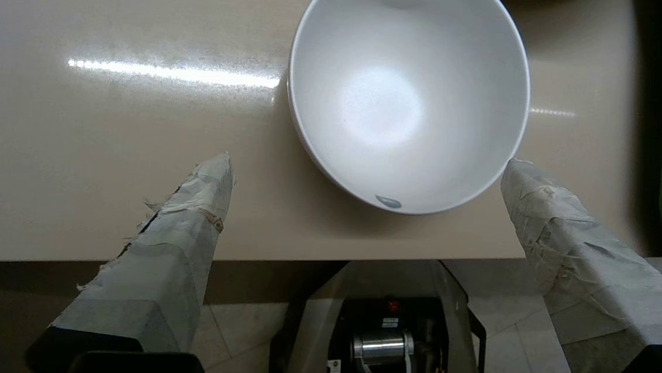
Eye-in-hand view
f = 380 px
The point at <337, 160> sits 0.18m from the camera.
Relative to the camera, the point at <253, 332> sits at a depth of 1.11m.
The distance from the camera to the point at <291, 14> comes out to 0.21m.
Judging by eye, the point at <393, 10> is 0.18m from the camera.
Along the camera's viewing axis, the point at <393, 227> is 0.22m out.
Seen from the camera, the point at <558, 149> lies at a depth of 0.25m.
